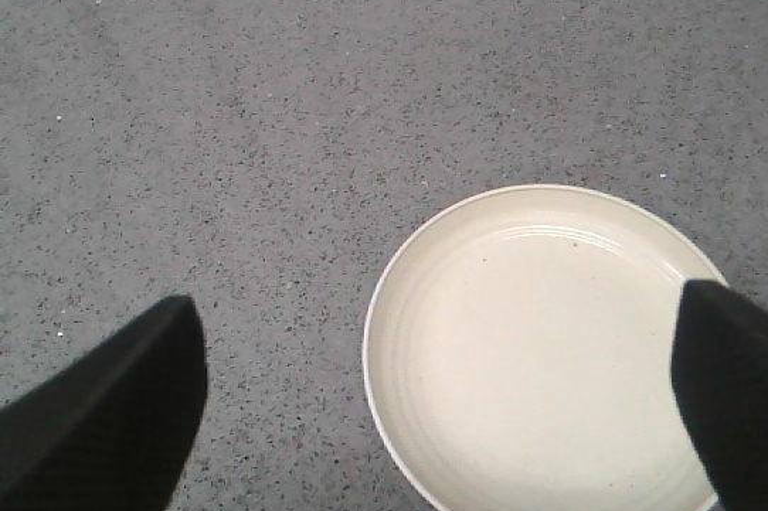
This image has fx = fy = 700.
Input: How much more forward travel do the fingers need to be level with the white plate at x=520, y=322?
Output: approximately 22.2 cm
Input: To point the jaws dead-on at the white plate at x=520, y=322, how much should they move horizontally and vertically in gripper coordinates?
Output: 4.9 cm to the right, 15.3 cm down
